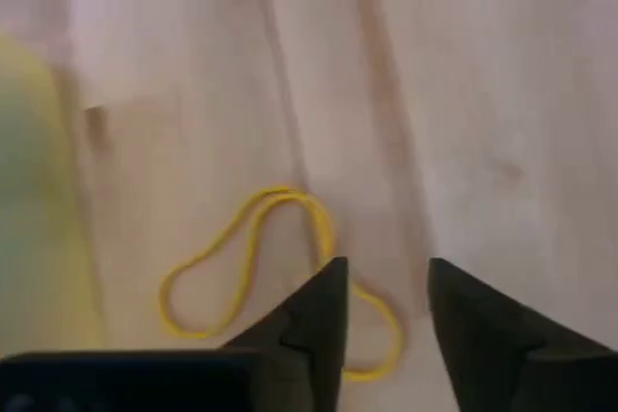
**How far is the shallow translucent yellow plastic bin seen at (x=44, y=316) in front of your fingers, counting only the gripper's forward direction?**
2.9 centimeters

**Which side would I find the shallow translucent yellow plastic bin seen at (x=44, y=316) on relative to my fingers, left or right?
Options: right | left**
left

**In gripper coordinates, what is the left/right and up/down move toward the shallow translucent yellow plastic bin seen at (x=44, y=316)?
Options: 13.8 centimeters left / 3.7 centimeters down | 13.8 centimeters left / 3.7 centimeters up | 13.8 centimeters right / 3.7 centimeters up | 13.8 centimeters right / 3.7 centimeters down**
13.8 centimeters left / 3.7 centimeters down

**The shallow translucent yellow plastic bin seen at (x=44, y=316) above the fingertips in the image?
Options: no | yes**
no

